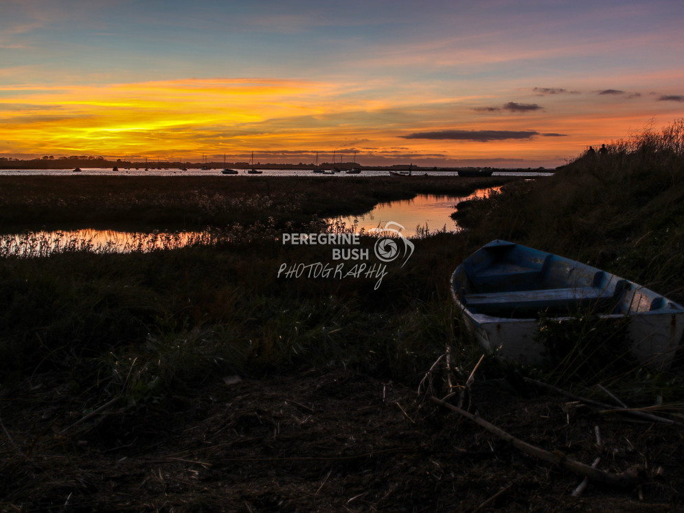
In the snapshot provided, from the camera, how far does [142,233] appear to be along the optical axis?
15.6 meters

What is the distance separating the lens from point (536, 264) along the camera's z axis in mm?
8082

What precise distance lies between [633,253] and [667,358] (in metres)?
3.75

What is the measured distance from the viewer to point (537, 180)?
96.4 ft

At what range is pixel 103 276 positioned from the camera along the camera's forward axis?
7.62m

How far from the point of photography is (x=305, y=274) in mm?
9368

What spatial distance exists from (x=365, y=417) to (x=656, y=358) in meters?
3.07

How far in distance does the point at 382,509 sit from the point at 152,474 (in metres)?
1.47

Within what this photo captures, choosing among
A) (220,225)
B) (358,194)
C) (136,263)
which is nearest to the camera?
(136,263)

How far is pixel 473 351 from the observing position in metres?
4.47

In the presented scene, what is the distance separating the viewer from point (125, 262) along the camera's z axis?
8636mm

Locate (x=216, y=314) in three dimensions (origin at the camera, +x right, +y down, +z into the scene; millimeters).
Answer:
(-1810, 833, 6221)

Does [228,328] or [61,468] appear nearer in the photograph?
[61,468]

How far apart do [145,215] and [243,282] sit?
17502 mm

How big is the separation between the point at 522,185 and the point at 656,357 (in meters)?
22.5

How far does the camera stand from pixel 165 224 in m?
21.8

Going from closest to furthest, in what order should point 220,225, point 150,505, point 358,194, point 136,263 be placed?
1. point 150,505
2. point 136,263
3. point 220,225
4. point 358,194

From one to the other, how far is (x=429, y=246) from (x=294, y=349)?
8.70 meters

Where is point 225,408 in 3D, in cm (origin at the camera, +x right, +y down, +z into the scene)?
(-101, 132, 373)

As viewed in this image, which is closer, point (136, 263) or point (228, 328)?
point (228, 328)

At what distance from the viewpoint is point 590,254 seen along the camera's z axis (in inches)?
351

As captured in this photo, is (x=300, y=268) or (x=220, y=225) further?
(x=220, y=225)

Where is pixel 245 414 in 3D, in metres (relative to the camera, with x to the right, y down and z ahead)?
(-0.78, 1.28, 3.49)
